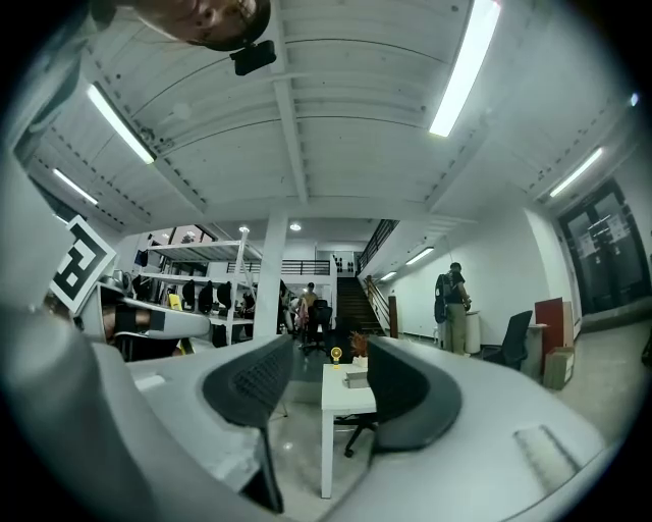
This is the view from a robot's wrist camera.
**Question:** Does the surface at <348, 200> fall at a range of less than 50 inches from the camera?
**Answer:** no

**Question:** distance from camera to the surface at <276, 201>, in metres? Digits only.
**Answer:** 2.294

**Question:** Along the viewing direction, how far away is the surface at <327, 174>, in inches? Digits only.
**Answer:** 74.6

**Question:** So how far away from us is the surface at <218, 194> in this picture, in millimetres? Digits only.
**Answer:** 2136

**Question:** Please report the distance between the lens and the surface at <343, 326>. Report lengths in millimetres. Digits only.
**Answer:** 1423

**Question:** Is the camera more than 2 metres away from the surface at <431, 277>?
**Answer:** yes

